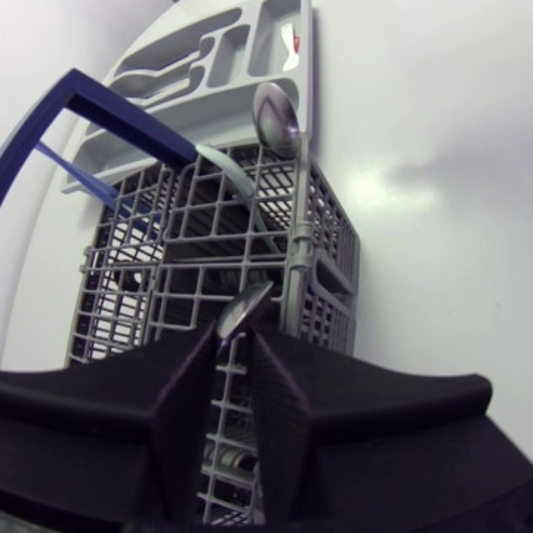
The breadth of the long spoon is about 1.9 cm.
